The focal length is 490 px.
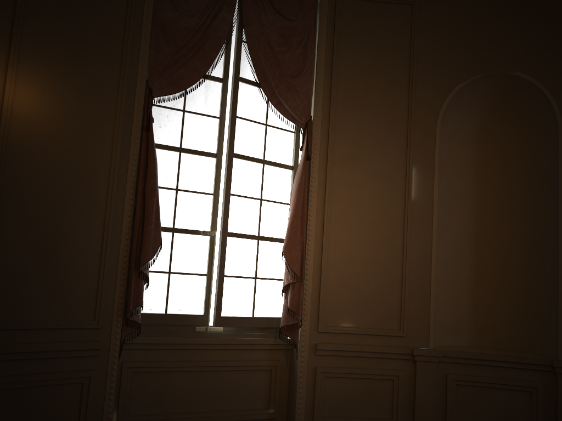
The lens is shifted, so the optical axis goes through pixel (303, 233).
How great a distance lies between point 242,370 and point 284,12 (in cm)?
287

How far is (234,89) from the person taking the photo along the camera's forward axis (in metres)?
3.81

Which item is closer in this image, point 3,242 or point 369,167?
point 3,242

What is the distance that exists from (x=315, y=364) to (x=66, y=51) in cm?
277

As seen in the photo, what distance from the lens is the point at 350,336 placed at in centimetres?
381

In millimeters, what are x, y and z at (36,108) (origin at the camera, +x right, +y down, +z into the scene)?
(-1613, -751, 2940)

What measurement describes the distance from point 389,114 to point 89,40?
2284 millimetres

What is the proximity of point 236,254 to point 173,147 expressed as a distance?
0.95 meters

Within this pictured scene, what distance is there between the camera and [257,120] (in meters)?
3.94

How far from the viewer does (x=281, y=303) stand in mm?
3966

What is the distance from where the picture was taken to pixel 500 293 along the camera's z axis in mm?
4182

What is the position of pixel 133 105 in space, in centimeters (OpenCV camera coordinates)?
(-117, -88, 335)

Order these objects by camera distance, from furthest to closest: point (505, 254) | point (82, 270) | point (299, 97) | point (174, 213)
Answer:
point (505, 254) > point (299, 97) > point (174, 213) > point (82, 270)

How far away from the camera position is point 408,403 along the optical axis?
3771mm

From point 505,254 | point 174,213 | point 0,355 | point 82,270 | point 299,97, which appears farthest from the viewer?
point 505,254

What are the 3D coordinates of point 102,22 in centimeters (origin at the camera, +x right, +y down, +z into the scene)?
(-134, -140, 324)

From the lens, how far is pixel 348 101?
3999mm

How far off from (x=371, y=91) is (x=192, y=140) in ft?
4.97

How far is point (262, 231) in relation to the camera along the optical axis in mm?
3904

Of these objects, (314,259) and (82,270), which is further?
(314,259)

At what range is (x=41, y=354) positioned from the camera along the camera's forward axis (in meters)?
2.89

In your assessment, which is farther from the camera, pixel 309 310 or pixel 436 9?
pixel 436 9

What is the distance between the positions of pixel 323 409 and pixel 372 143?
7.03 feet
